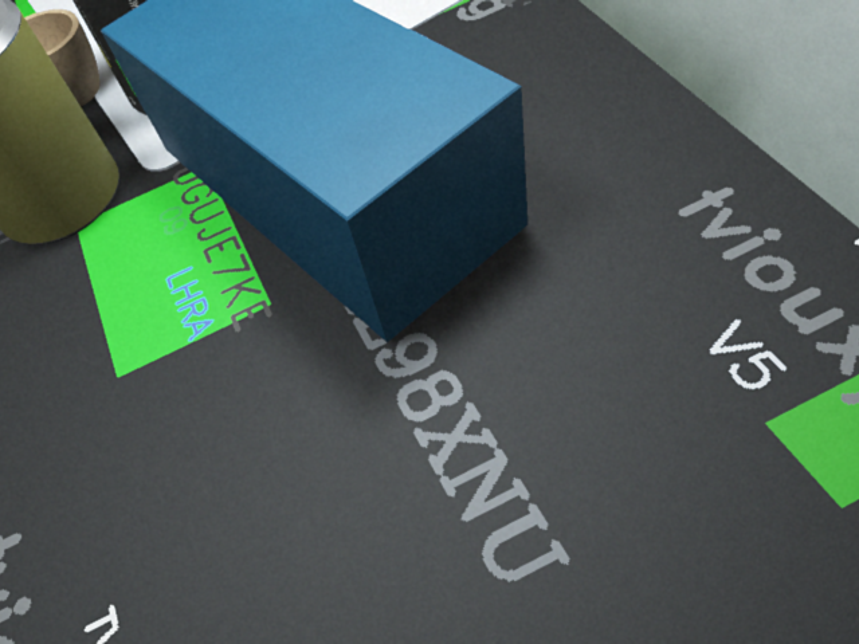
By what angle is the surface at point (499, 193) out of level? approximately 90°
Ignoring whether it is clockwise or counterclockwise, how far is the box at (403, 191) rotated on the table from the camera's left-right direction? approximately 47°
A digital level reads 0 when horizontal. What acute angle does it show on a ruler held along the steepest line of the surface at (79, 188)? approximately 90°
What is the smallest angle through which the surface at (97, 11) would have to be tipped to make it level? approximately 90°
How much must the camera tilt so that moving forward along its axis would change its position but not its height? approximately 54°
